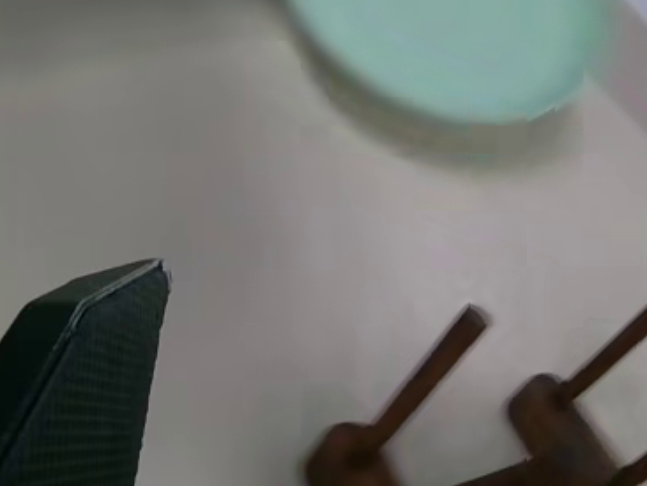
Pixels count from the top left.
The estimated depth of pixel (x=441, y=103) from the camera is 37.5 cm.
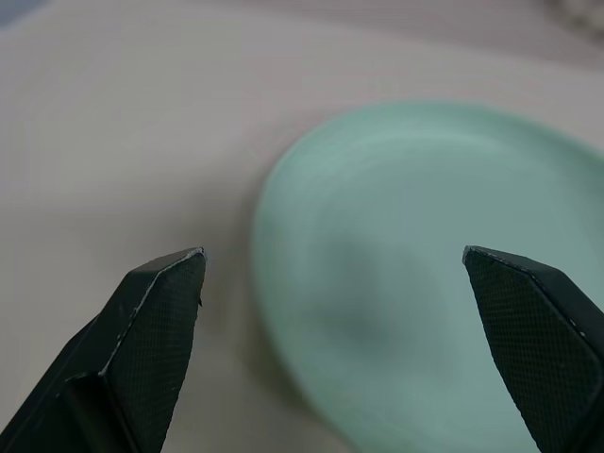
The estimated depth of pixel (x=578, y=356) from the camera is 6.1 cm.
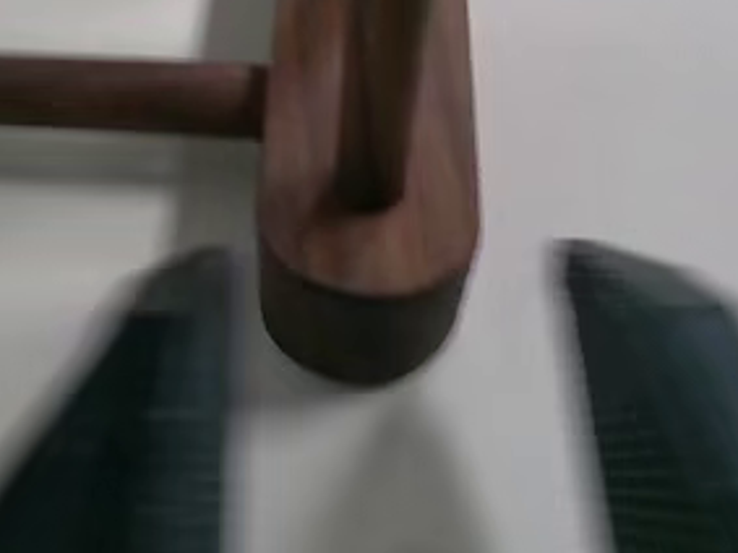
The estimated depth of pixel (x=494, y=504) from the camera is 10.5 cm.
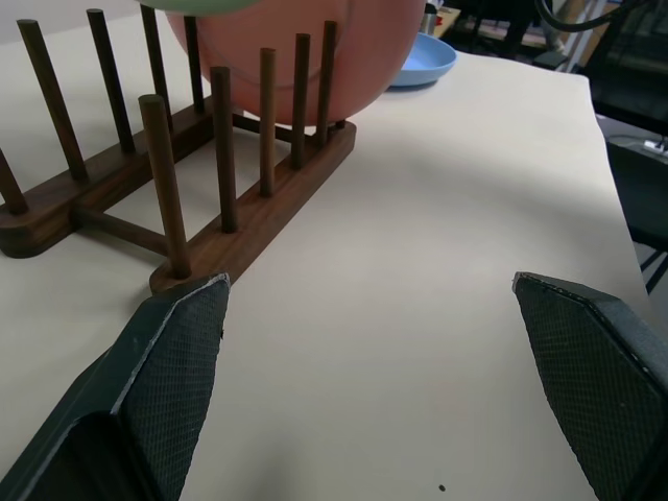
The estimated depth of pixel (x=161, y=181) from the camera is 14.1 cm.
